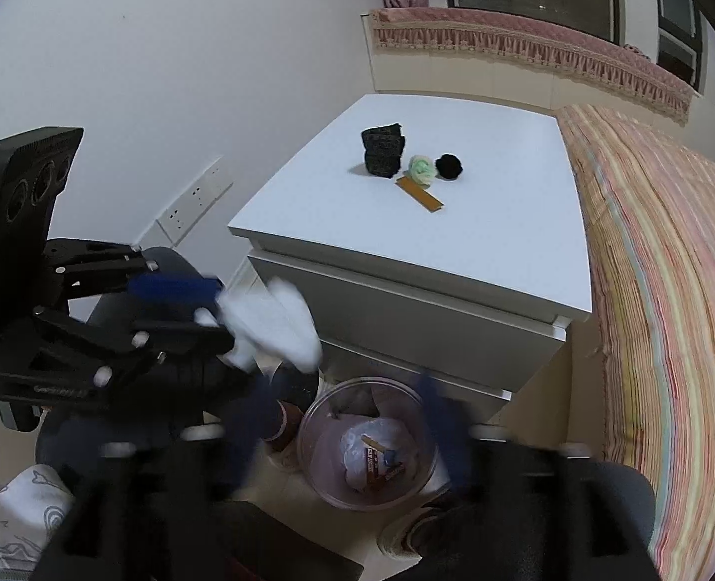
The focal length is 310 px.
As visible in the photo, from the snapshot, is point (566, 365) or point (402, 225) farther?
point (566, 365)

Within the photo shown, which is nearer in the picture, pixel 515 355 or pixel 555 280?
pixel 555 280

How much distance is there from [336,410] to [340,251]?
341 millimetres

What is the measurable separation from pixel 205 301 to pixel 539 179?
33.3cm

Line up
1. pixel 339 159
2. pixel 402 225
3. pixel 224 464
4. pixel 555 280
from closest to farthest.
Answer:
pixel 224 464 < pixel 555 280 < pixel 402 225 < pixel 339 159

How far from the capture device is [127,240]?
1.632 ft

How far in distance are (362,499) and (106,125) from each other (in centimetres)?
85.8

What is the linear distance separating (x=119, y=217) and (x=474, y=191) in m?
0.623

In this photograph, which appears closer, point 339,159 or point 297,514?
point 339,159

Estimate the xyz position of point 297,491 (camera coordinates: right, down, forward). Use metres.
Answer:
(-0.121, 0.422, 0.537)

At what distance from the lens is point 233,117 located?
27.16 inches

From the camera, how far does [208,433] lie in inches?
2.85

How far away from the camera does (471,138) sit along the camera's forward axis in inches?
13.43

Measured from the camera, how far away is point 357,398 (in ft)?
1.646

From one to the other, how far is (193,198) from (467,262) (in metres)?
0.661

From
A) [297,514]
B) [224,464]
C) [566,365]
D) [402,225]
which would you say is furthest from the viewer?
[566,365]

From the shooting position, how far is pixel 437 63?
1281mm

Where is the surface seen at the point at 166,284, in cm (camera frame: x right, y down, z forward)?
(-11.5, -0.4, 16.0)

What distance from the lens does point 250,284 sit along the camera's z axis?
910 millimetres

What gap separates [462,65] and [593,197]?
1285 mm

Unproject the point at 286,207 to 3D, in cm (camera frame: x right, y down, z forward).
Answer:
(-7.2, -8.5, 30.2)

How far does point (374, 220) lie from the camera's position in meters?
0.267

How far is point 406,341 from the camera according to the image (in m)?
0.346
